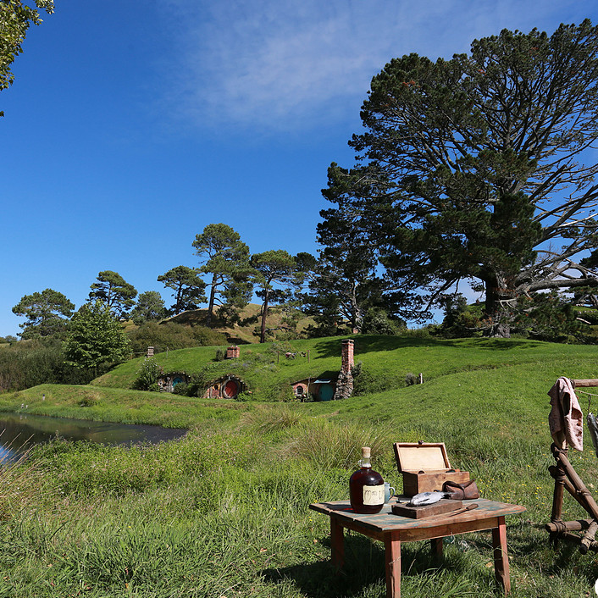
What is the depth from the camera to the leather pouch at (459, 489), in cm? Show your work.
Edges: (442, 490), (478, 489)
Actual size parallel to the image plane ≈ 31.0 cm
Apparent size = √((478 − 442)² + (490 − 489)²) = 36 px
Focal length ≈ 440 px
Depth = focal length × actual size ÷ apparent size = 440 × 31.0 ÷ 36 = 378.9 cm
